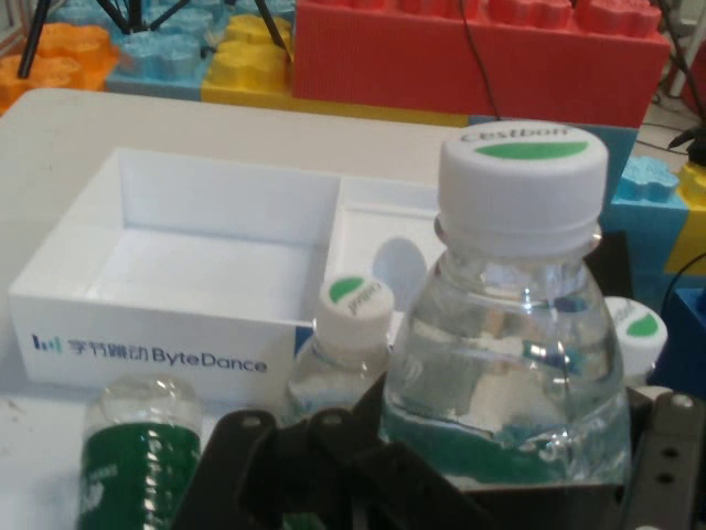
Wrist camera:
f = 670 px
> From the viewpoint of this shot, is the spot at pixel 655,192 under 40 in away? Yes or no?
No.
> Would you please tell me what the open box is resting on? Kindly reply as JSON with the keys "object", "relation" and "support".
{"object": "open box", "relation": "on", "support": "table"}
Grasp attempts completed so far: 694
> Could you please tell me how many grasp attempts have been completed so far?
694 grasp attempts
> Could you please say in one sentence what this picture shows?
A black gripper is at the bottom of the view, with clear plastic bottles and an open white box on a pale table and large colourful toy-style bricks behind.
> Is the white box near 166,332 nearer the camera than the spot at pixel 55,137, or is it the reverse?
The white box near 166,332.
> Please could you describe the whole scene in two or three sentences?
An open white box with printed lettering on its front sits on a pale table, with several clear bottles with green labels or green-marked white caps nearby. Black gripper parts reach in from the bottom edge, close to the largest-looking bottle. Behind the table are oversized bricks in red, yellow, blue and orange.
